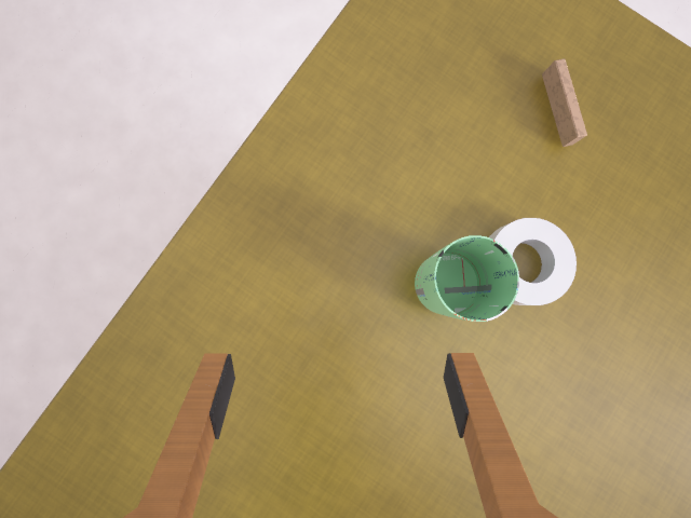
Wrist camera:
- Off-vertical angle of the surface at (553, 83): 0°
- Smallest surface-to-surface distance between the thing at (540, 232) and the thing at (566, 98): 3 inches
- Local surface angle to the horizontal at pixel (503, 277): 88°
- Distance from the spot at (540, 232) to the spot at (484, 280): 2 inches
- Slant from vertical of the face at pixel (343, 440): 90°
